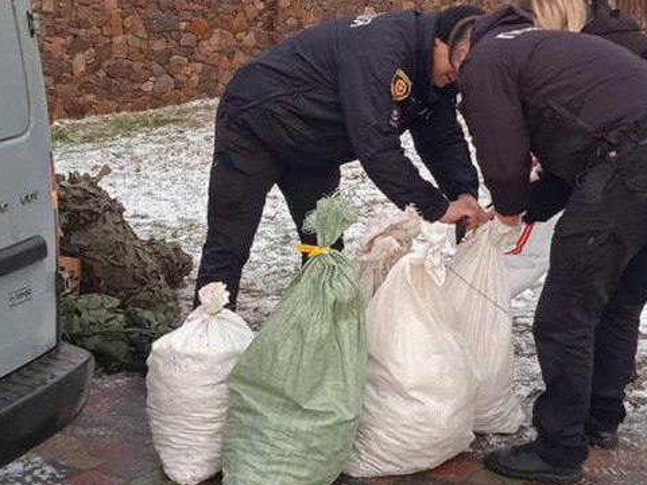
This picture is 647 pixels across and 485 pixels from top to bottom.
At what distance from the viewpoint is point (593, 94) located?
3583 mm

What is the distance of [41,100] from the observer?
137 inches

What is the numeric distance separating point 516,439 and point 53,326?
1655 millimetres

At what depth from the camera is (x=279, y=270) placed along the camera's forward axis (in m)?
6.29

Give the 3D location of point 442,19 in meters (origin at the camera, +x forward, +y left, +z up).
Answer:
(4.13, -0.41, 0.76)

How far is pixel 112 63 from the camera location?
11.6m

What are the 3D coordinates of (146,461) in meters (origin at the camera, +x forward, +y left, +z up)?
(4.05, 0.58, -0.72)

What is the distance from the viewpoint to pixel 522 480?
153 inches

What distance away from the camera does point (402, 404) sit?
379 centimetres

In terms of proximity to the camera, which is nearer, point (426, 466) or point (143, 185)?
point (426, 466)

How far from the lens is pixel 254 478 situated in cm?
360

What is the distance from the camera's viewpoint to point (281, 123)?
4.32 meters

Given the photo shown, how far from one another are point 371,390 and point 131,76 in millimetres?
8482

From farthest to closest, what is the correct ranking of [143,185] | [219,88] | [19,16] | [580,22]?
[219,88], [143,185], [580,22], [19,16]

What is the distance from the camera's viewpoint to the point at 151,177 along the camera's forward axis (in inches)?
347

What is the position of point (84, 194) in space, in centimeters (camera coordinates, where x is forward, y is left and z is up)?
(556, 108, 22)

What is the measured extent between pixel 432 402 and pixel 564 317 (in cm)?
49

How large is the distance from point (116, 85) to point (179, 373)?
831cm

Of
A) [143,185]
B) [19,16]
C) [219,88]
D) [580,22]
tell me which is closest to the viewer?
[19,16]

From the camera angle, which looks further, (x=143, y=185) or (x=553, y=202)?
(x=143, y=185)

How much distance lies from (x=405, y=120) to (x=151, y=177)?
4.65 metres

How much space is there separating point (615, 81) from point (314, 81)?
1116 millimetres

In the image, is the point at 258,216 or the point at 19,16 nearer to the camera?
the point at 19,16
